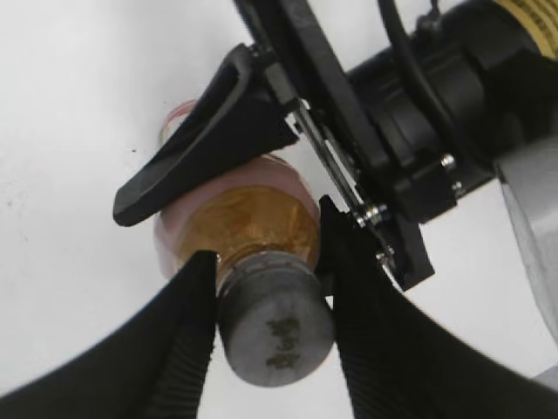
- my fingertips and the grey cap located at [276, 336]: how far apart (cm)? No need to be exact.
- 2 centimeters
